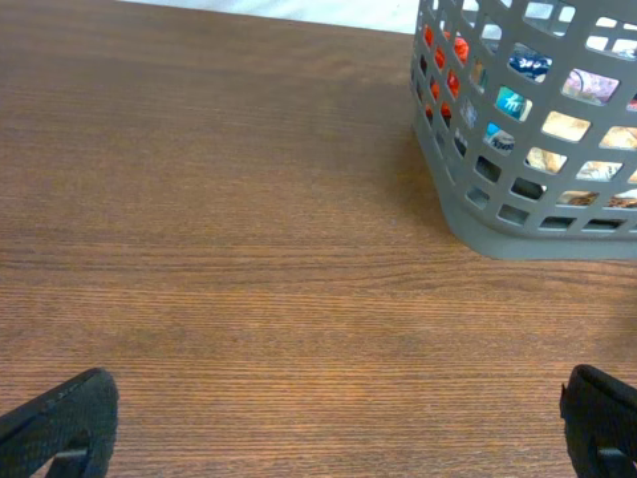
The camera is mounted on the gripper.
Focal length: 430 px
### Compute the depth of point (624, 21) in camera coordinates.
I'd say 160 millimeters.

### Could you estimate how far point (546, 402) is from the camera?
Approximately 233 millimeters.

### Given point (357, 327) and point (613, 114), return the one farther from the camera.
I'd go with point (357, 327).

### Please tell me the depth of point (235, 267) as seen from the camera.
281 millimeters or so.

